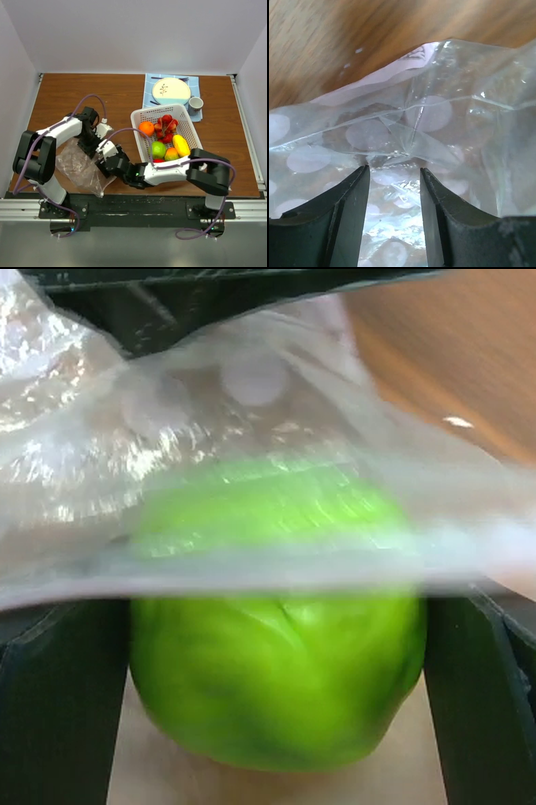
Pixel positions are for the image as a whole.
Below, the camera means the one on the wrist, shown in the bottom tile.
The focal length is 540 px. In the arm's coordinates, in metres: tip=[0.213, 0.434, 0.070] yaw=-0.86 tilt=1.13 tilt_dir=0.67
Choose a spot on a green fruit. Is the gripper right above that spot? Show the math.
Green fruit: at (272, 683)
Going straight down, the gripper lands at: (277, 550)
Error right in the image ≈ -0.003 m
Error up in the image ≈ -0.031 m
Image right, in the arm's axes = (cos(yaw), sin(yaw)) = (cos(-0.86), sin(-0.86)) = (0.652, -0.758)
Image up, in the arm's axes = (-sin(yaw), cos(yaw)) = (0.758, 0.652)
Move = error right × image right + error up × image up = -0.003 × (0.652, -0.758) + (-0.031) × (0.758, 0.652) = (-0.025, -0.018) m
Target = tip + move = (0.213, 0.434) + (-0.025, -0.018) = (0.188, 0.416) m
Distance to move = √((-0.025)² + (-0.018)²) = 0.031 m
Lined up (within 0.02 m)? 0.031 ≥ 0.02, so no
